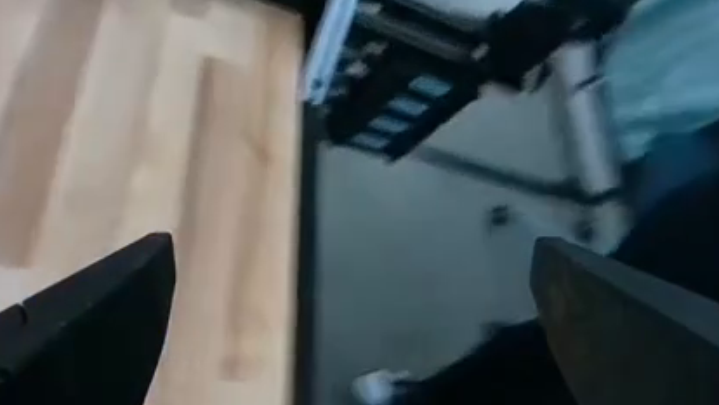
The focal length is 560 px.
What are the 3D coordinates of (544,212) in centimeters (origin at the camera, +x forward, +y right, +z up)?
(198.1, 61.8, -3.2)

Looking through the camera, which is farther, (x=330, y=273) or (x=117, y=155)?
(x=330, y=273)

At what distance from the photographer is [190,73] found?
0.472 meters

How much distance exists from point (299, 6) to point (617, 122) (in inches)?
77.12

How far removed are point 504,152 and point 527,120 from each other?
236mm

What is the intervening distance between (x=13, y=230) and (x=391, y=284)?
3.979 ft

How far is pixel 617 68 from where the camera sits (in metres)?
2.249

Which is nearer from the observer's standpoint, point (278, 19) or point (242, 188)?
point (242, 188)

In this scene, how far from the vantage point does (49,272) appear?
34.7cm

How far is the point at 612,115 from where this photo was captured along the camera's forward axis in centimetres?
225.2

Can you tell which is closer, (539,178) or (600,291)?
(600,291)

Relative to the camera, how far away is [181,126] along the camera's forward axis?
0.445 m

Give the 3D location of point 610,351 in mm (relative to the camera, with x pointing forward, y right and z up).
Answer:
(90, 37, -22)

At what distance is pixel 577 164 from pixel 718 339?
2283mm

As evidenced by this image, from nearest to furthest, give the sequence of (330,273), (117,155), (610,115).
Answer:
(117,155) → (330,273) → (610,115)

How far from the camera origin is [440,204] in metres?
1.731

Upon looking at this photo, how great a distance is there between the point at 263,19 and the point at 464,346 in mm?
1203

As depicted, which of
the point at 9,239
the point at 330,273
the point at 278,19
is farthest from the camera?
the point at 330,273

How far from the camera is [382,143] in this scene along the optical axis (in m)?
0.721

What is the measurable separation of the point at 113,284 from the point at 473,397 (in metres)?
1.142

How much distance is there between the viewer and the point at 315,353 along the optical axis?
0.427m

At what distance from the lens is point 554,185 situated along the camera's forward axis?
208.3 cm

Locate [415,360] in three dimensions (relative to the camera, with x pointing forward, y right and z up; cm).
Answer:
(144.3, 13.5, -39.1)
